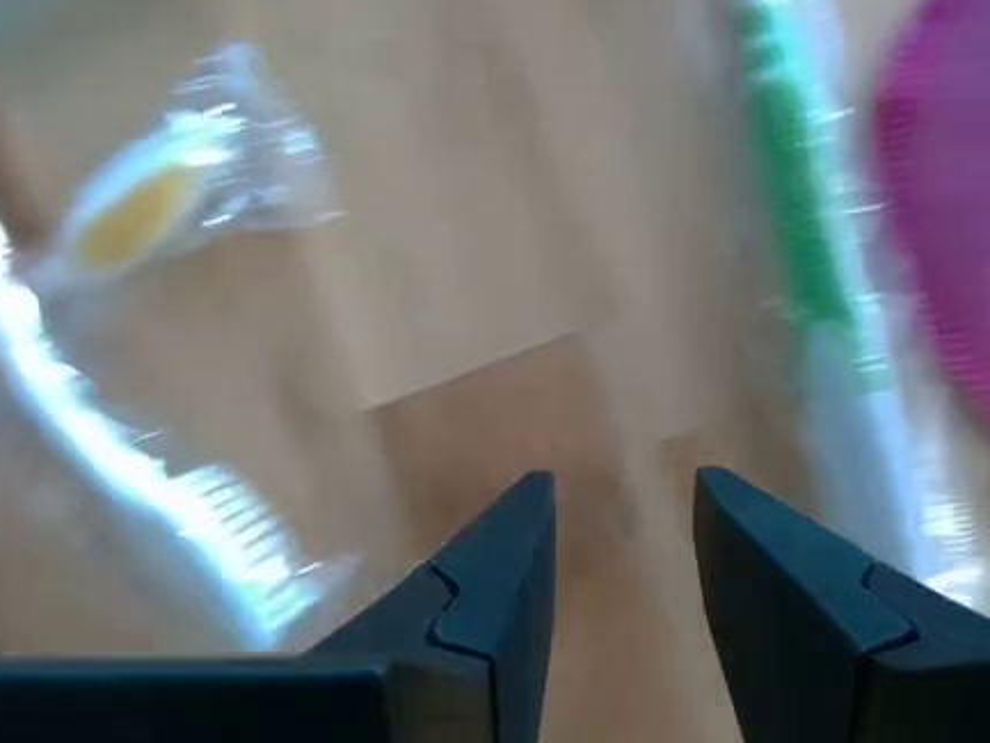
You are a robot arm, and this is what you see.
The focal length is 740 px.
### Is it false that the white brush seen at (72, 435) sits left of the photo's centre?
No.

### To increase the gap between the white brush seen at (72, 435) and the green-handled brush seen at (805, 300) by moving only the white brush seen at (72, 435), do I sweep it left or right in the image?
Left.

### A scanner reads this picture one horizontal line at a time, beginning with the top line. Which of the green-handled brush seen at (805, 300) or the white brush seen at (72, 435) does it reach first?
The green-handled brush.

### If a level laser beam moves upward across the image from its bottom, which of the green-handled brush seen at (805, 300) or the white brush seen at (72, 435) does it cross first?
The white brush.

